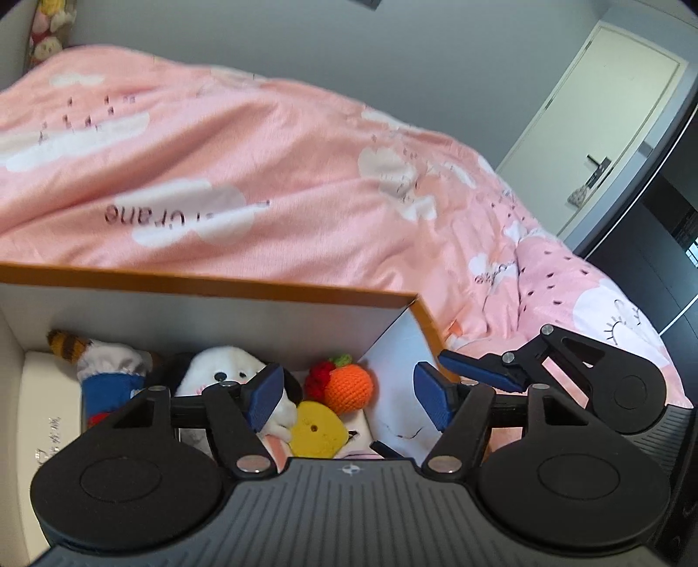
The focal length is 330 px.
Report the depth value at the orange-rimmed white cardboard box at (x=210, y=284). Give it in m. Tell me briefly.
Estimated at 0.164 metres.
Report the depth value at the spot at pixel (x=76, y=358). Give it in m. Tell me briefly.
Estimated at 0.145 metres.
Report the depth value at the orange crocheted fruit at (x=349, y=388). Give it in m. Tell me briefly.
Estimated at 0.252 metres.
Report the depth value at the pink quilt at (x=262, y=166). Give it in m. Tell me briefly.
Estimated at 0.336 metres.
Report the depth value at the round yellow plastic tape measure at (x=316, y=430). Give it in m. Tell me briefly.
Estimated at 0.230 metres.
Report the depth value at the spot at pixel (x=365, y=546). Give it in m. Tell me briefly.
Estimated at 0.040 metres.
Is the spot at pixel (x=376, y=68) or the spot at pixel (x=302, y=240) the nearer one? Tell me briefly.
That's the spot at pixel (x=302, y=240).
